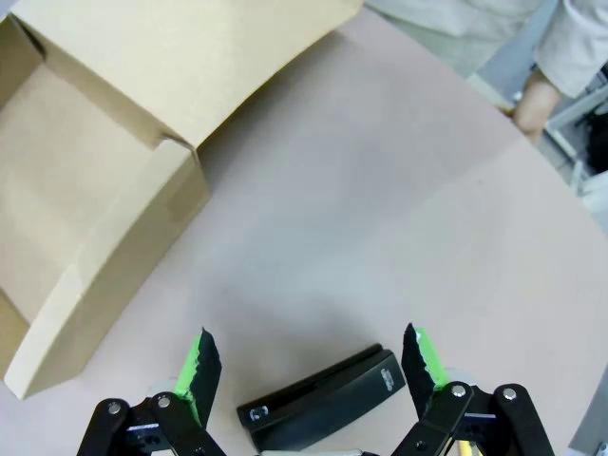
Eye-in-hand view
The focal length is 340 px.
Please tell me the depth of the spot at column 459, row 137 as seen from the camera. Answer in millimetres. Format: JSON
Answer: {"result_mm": 296}
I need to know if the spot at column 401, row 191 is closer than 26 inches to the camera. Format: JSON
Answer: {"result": true}
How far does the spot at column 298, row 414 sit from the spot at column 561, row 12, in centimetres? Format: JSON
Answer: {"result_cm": 49.0}
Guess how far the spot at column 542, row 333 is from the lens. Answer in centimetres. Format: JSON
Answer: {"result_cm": 27.7}
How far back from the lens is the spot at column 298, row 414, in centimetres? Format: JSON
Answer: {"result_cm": 19.3}
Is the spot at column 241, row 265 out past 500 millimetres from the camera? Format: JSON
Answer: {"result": false}
